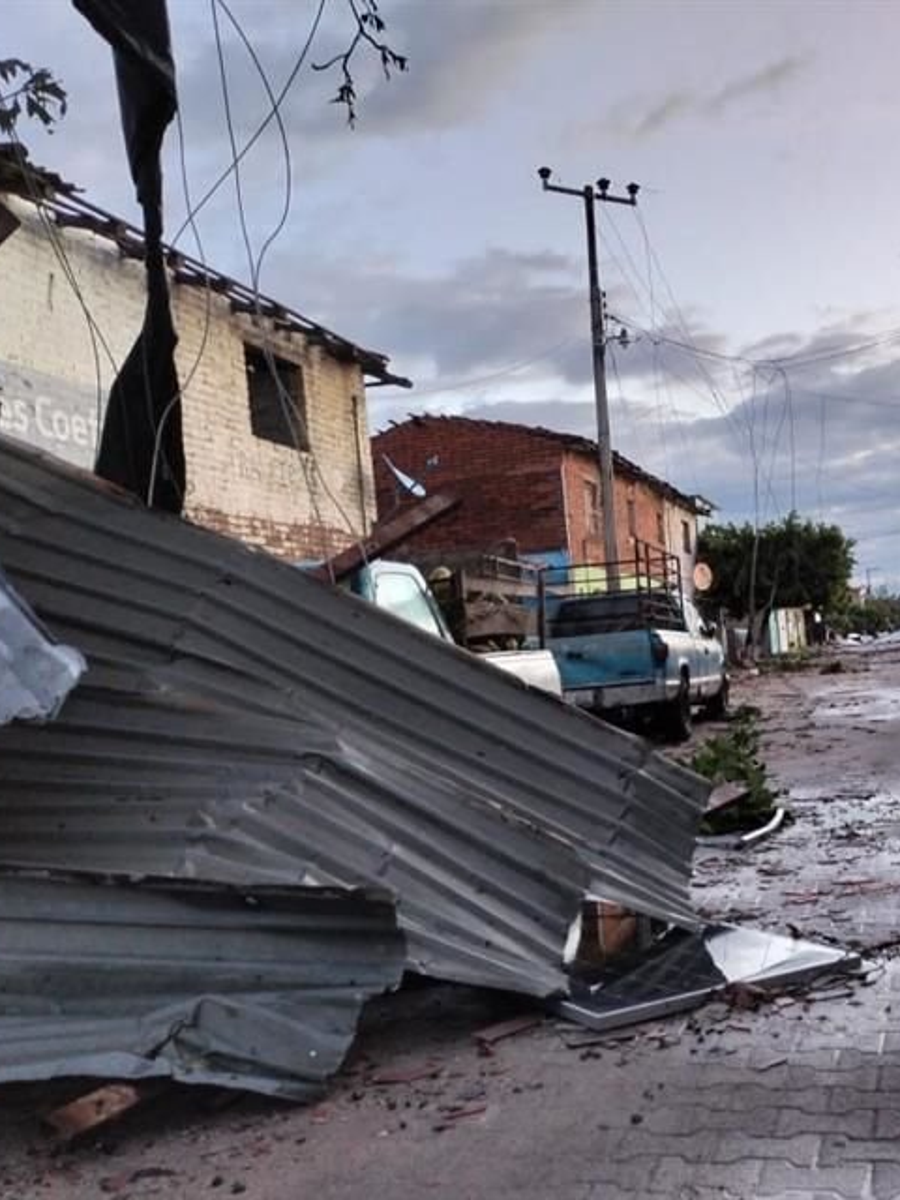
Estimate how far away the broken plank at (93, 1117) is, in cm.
349.8
